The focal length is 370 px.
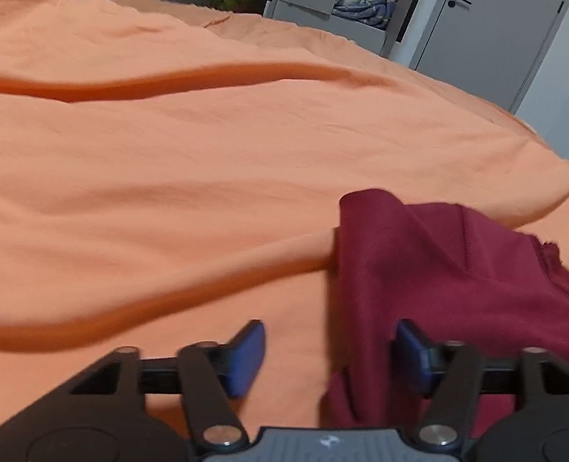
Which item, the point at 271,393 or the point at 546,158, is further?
the point at 546,158

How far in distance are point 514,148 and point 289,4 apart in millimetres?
2334

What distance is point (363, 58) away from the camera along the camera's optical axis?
46.88 inches

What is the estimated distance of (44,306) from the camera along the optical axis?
0.135 meters

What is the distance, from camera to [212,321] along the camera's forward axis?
0.549 ft

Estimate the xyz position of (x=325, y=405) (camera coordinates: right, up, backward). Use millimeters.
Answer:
(16, -75, -145)

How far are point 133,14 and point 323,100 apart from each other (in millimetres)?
369

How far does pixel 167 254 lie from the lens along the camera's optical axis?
7.11 inches

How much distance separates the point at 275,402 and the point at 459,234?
0.178 metres

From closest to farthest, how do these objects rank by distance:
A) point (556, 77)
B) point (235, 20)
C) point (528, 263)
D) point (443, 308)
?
point (443, 308)
point (528, 263)
point (235, 20)
point (556, 77)

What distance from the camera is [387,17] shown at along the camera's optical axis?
2175 mm

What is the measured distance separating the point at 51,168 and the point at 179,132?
0.371 feet

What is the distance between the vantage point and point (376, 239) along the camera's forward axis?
7.26 inches

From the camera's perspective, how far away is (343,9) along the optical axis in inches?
86.52

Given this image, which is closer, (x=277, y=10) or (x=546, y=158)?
(x=546, y=158)

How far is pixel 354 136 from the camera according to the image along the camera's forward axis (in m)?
0.351

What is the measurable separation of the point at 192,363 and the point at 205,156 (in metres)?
0.199

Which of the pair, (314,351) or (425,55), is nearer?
(314,351)

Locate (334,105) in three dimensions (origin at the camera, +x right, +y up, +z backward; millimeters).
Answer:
(54, 143, -398)

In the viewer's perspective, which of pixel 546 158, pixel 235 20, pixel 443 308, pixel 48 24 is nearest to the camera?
pixel 443 308

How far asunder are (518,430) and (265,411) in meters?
0.105

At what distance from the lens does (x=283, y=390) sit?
0.147m

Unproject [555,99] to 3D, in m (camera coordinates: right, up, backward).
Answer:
(2.038, 1.037, -2.123)
